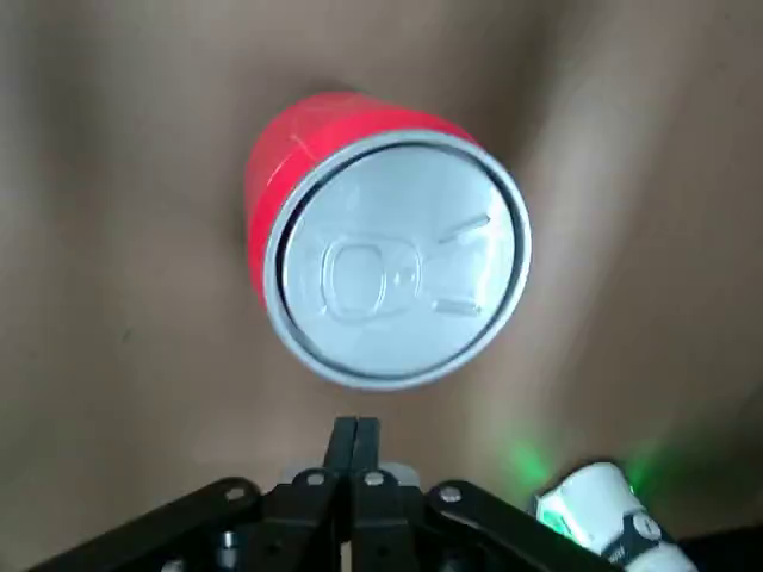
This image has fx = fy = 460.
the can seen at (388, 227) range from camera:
26.6 centimeters
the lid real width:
14.4 centimeters
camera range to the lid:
27.3 centimeters
